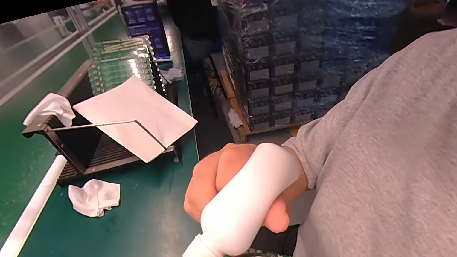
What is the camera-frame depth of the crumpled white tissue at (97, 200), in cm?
45.1
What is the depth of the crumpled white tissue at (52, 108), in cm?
46.5
